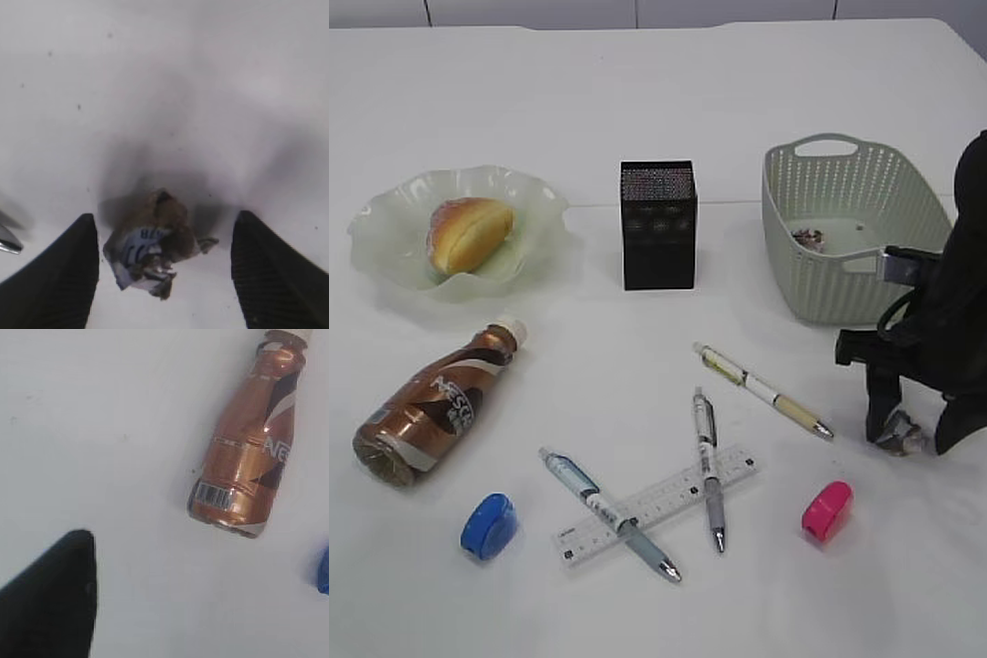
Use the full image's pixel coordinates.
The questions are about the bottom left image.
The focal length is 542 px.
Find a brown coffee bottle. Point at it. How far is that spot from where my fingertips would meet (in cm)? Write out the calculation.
Where the fingertips would meet: pixel (230, 567), depth ≈ 12.0 cm
Brown coffee bottle: pixel (247, 459), depth ≈ 36.4 cm
Forward = object depth − fingertip depth = 36.4 − 12.0 = 24.4 cm
Right of the fingertips ≈ 1.6 cm
Down from the fingertips ≈ -0.8 cm
Straight-line distance = √(forward² + right² + down²) = √(24.4² + 1.6² + (-0.8)²) = 24.5 cm
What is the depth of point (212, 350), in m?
0.424
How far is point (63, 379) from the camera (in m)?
0.407
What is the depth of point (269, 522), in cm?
41.9
